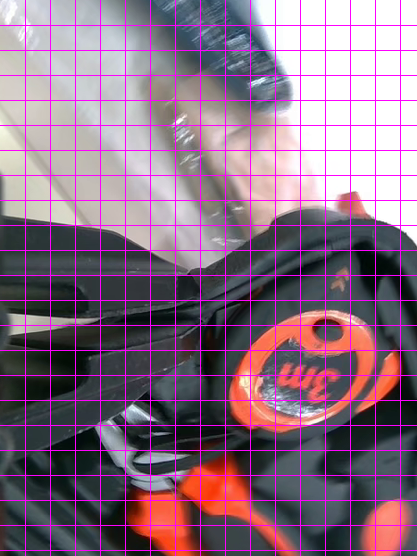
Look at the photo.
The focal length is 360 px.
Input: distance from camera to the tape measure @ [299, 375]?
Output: About 0.102 metres.
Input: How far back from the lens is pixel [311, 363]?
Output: About 0.100 metres.
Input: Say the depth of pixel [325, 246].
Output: About 0.088 metres.
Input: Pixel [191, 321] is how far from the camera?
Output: About 0.088 metres.
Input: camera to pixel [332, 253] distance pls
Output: About 0.091 metres.
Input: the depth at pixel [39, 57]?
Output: About 0.183 metres.
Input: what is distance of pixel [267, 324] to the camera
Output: About 0.094 metres.
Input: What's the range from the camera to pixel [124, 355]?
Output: About 0.064 metres.
